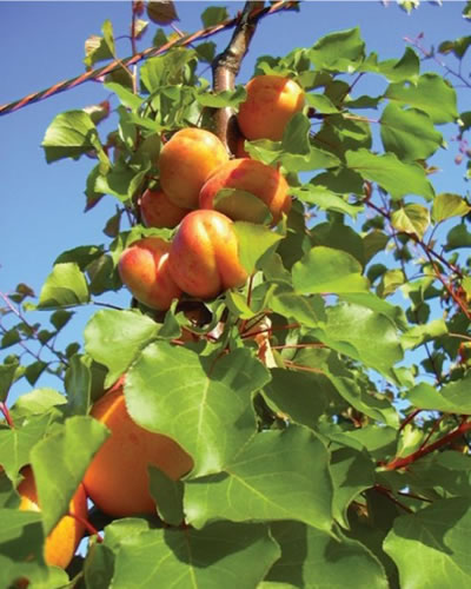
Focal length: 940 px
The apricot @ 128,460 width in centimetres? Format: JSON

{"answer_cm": 5.7}

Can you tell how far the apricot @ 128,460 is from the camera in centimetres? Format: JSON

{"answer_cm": 39.0}

